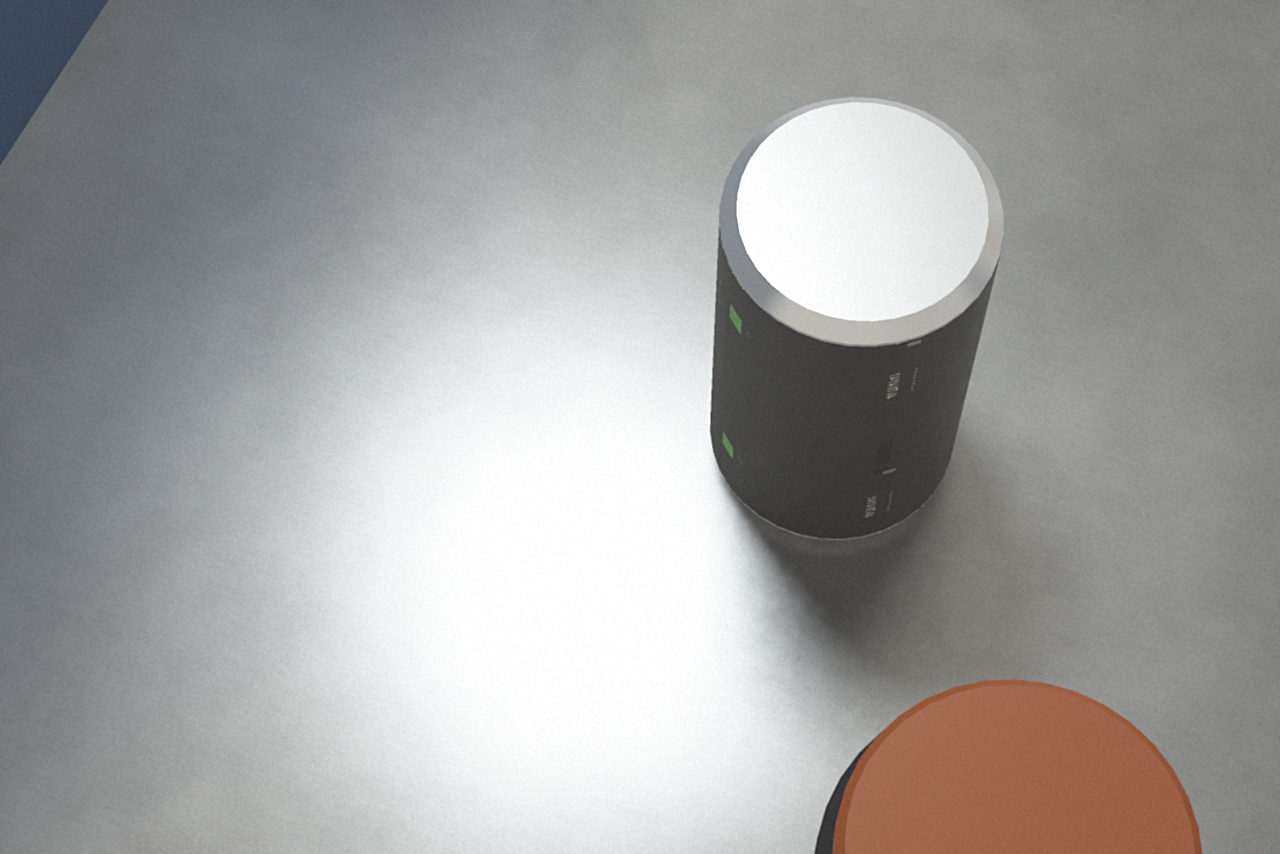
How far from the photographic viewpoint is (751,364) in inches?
25.19

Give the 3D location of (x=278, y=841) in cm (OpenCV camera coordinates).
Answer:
(-9.2, 10.5, 67.9)

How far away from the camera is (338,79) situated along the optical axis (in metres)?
0.776

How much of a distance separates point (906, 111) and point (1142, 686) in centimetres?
17.1

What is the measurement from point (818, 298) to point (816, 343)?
11mm

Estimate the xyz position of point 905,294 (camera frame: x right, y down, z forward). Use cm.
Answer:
(6.0, -3.0, 60.7)

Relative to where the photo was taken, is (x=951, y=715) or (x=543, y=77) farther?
(x=543, y=77)

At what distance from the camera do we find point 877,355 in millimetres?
611

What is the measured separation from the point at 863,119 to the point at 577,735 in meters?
0.178

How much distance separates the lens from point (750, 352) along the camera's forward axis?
63.5 cm

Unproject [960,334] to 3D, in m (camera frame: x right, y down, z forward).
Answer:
(0.075, -0.022, 0.622)

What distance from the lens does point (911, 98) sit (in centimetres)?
77.2

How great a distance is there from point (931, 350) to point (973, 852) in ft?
0.392

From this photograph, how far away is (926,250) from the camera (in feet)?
2.007

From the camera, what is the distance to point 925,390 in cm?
63.7

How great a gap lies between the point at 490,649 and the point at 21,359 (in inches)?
6.17

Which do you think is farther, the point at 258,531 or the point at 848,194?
the point at 258,531

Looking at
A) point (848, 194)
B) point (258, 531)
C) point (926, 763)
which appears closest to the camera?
point (926, 763)

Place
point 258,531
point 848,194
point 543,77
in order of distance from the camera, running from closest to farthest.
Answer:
1. point 848,194
2. point 258,531
3. point 543,77

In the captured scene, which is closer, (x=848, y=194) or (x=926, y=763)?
(x=926, y=763)

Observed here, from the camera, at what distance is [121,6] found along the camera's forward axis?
787 millimetres

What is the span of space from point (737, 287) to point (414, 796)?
16.4cm

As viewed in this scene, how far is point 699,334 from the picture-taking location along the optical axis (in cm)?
74.0
